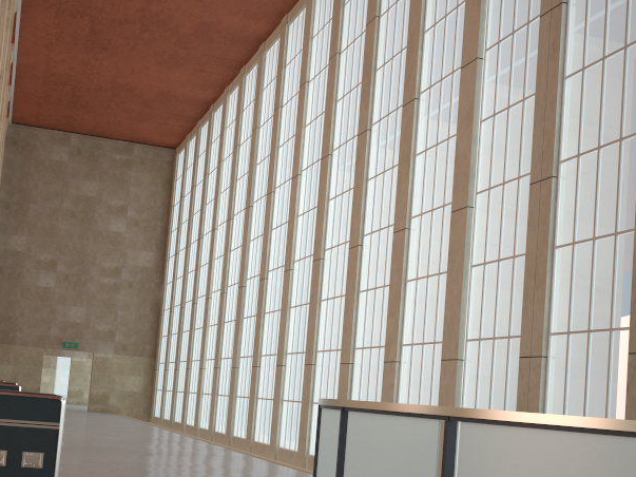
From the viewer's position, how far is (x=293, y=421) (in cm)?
3172

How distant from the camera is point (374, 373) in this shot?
25669mm

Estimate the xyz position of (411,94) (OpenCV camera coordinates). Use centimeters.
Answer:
(250, -382, 2556)

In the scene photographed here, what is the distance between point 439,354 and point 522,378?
3.99m

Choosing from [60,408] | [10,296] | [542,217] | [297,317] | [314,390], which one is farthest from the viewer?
[10,296]

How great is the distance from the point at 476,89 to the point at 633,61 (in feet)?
18.2

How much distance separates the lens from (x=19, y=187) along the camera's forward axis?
2261 inches

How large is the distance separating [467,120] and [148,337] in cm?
4022

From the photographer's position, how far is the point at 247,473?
67.9 feet

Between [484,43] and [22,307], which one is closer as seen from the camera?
[484,43]

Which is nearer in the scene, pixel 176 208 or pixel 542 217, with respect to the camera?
pixel 542 217

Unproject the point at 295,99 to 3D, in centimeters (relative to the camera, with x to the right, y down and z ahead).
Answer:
(-87, -531, 3658)

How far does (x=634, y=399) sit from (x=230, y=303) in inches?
1129

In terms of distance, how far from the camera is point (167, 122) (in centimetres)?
5532

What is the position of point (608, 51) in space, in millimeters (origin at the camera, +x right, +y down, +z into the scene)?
(5276, -3385, 17654)

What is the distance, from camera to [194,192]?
53.4 meters

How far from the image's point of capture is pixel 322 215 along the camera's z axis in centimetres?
3127

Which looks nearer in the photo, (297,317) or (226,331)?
(297,317)

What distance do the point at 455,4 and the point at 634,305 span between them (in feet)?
36.6

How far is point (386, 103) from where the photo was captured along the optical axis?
90.5 feet

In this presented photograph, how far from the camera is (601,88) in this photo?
17.6m

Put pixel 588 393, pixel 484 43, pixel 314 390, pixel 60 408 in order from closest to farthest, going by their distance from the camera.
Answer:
pixel 60 408 < pixel 588 393 < pixel 484 43 < pixel 314 390

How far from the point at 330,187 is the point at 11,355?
3233 centimetres
